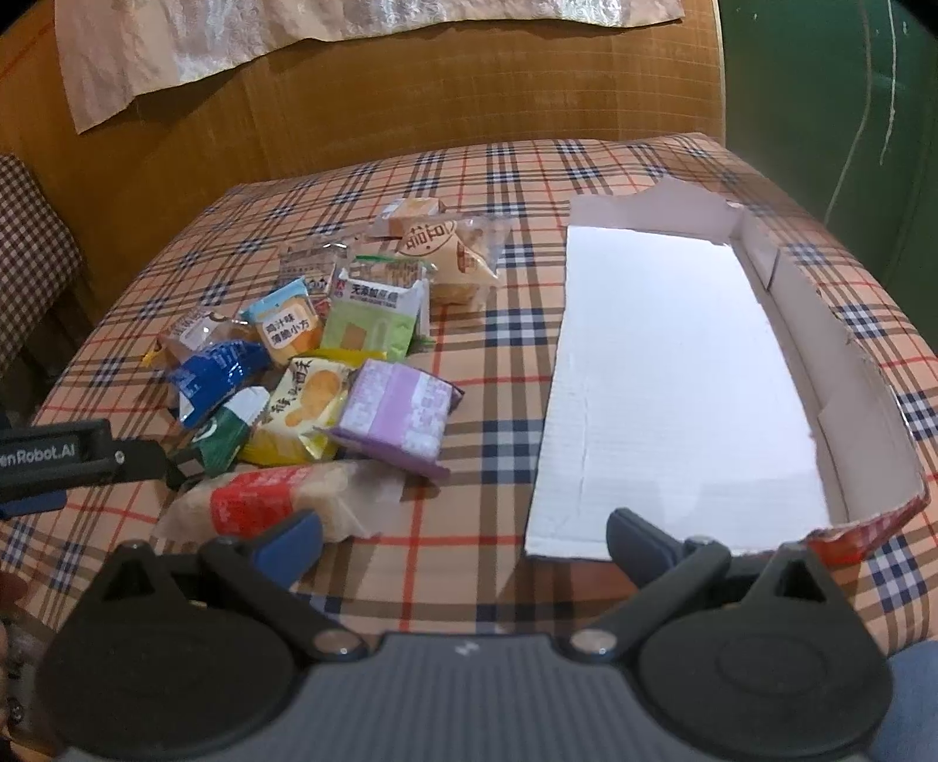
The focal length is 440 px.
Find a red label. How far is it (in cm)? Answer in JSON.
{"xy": [252, 501], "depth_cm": 17.7}
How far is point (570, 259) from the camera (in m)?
0.331
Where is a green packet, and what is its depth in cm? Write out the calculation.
Location: (369, 316)
Edges: (366, 351), (379, 283)
Apparent size = sqrt((379 - 366)^2 + (351 - 283)^2) = 69 px
Actual size ≈ 4.1 cm
Distance from the camera = focal length * actual size / apparent size = 440 * 4.1 / 69 = 26.1 cm
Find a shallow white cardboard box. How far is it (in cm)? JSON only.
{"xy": [714, 403], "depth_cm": 22.0}
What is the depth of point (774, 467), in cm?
18.8
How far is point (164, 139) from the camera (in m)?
0.617
